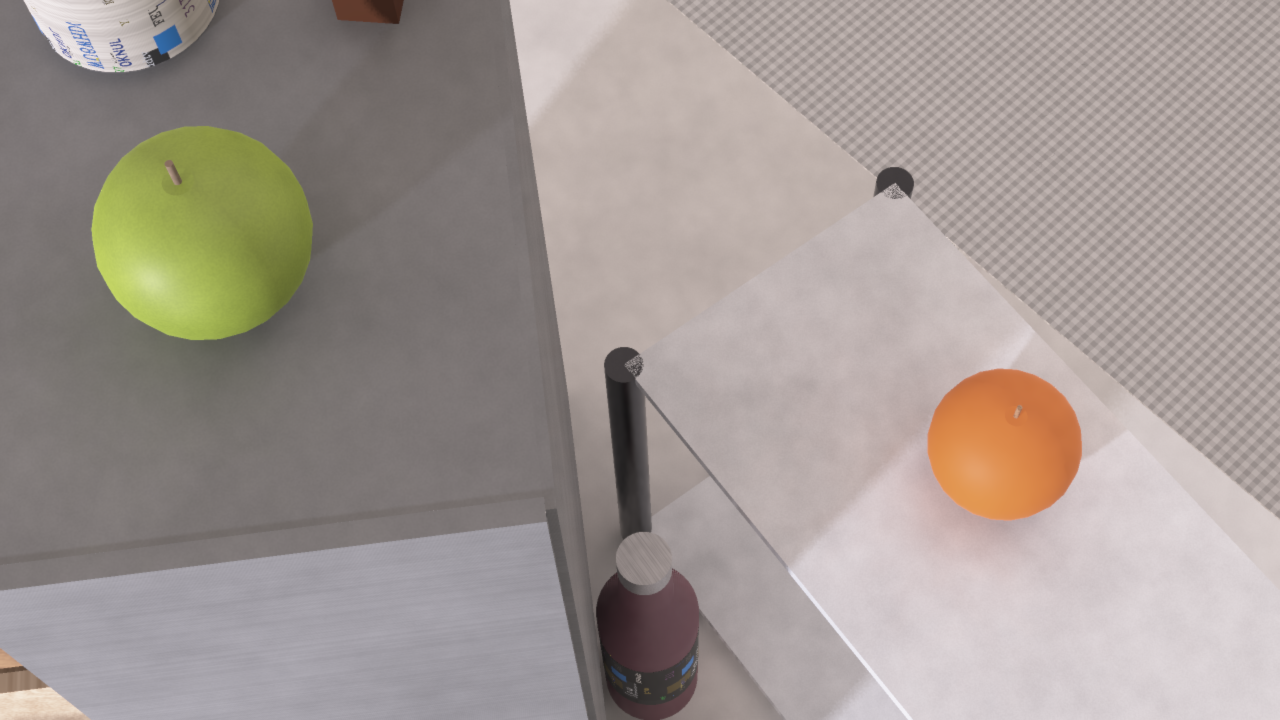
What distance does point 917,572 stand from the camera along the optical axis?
87.9cm

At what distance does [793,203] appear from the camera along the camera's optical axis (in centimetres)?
127.8

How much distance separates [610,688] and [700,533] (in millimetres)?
126

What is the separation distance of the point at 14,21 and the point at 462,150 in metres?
0.175

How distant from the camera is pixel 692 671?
1.065 m

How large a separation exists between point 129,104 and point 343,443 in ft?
0.510

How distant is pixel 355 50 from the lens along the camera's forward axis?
0.614 meters

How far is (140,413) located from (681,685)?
1.875 feet

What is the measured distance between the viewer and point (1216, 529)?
885mm

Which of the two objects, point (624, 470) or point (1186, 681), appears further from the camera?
point (624, 470)

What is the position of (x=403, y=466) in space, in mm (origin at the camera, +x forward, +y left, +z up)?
(544, 75, -34)

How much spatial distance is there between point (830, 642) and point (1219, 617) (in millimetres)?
314

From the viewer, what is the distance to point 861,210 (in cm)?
97.2

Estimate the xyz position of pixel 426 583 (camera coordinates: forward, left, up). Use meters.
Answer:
(0.572, 0.071, -0.074)

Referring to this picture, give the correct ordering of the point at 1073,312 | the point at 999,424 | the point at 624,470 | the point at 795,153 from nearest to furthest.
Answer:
the point at 999,424
the point at 624,470
the point at 795,153
the point at 1073,312

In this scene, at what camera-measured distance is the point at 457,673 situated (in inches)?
26.38

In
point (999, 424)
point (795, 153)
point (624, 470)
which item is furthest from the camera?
point (795, 153)

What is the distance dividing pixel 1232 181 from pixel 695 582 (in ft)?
3.745

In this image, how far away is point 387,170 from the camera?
592 mm

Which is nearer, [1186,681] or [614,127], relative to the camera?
[1186,681]

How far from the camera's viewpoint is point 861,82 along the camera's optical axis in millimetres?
2083

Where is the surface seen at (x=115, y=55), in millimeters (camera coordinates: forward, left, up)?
(597, 182, 105)

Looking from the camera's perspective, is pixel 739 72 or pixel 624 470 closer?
pixel 624 470
